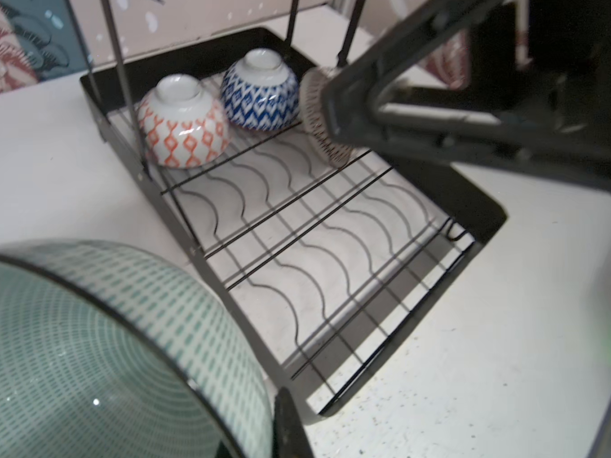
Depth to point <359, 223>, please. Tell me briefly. Around 14.7 in.
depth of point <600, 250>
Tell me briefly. 17.7 in, roughly.
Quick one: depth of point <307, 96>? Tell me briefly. Around 15.6 in.
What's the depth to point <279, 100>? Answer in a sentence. I'd say 15.0 in.
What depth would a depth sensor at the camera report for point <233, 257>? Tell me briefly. About 12.3 in from the camera.
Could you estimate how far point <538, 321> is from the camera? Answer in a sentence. It's 14.4 in away.
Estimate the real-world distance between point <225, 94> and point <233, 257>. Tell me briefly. Roughly 8.1 in in a straight line.
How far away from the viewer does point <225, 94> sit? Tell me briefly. Somewhere near 15.0 in.
